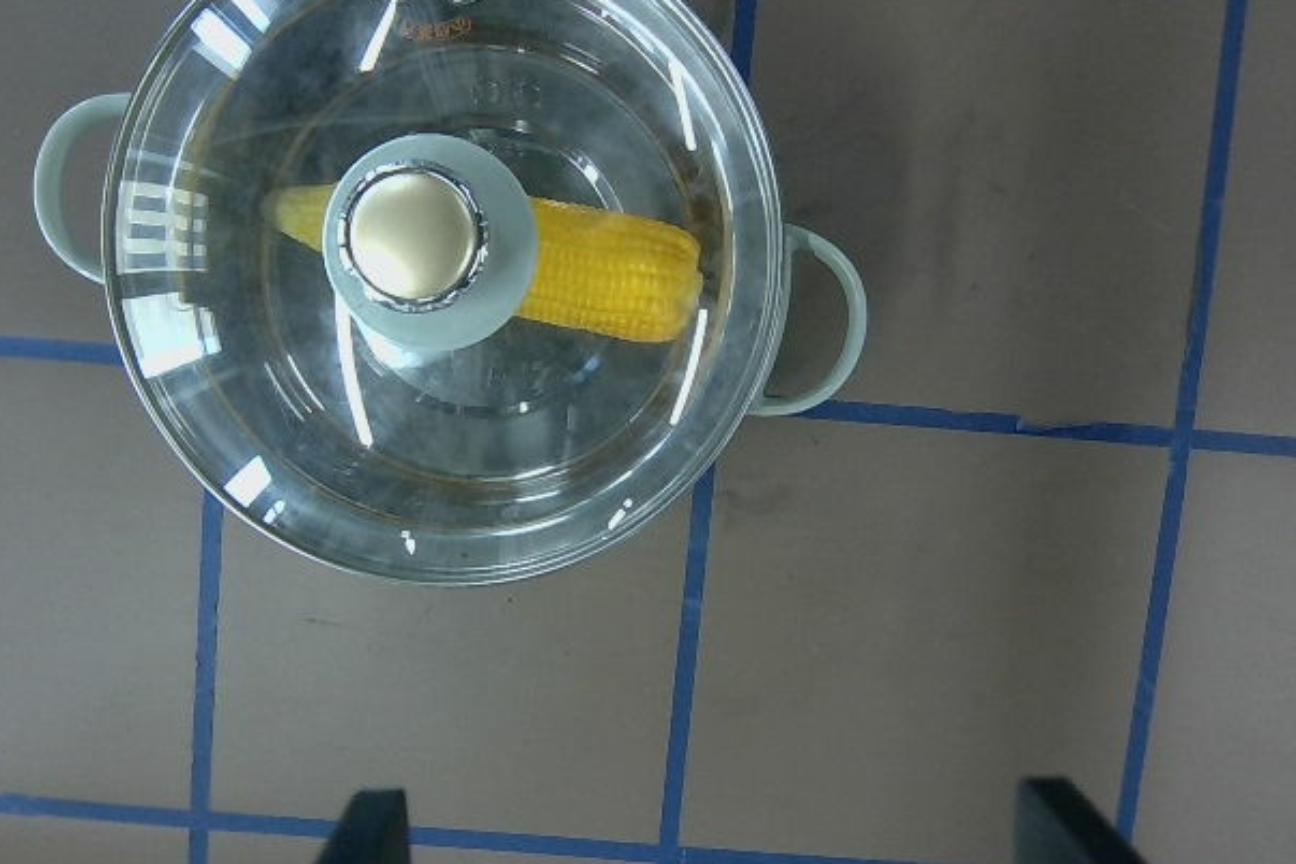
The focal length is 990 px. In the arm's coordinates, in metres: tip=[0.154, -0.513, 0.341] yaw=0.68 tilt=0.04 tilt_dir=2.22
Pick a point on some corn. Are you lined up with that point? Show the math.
Corn: pixel (617, 276)
Going straight down, the gripper lands at: (656, 516)
Offset right in the picture ~ -0.017 m
Offset up in the picture ~ 0.110 m
Picture right, in the arm's axes = (cos(yaw), sin(yaw)) = (cos(0.68), sin(0.68)) = (0.778, 0.629)
Picture up, in the arm's axes = (-sin(yaw), cos(yaw)) = (-0.629, 0.778)
Move = offset right * picture right + offset up * picture up = -0.017 * (0.778, 0.629) + 0.110 * (-0.629, 0.778) = (-0.082, 0.075) m
Goal = tip + move = (0.154, -0.513) + (-0.082, 0.075) = (0.072, -0.438) m
Distance to move = sqrt((-0.082)**2 + 0.075**2) = 0.111 m
Lined up (within 0.02 m)? 0.111 >= 0.02, so no
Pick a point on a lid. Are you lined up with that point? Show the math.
Lid: pixel (445, 284)
Going straight down, the gripper lands at: (656, 516)
Offset right in the picture ~ -0.065 m
Offset up in the picture ~ 0.098 m
Picture right, in the arm's axes = (cos(yaw), sin(yaw)) = (cos(0.68), sin(0.68)) = (0.778, 0.629)
Picture up, in the arm's axes = (-sin(yaw), cos(yaw)) = (-0.629, 0.778)
Move = offset right * picture right + offset up * picture up = -0.065 * (0.778, 0.629) + 0.098 * (-0.629, 0.778) = (-0.112, 0.035) m
Goal = tip + move = (0.154, -0.513) + (-0.112, 0.035) = (0.042, -0.478) m
Distance to move = sqrt((-0.112)**2 + 0.035**2) = 0.117 m
Lined up (within 0.02 m)? 0.117 >= 0.02, so no
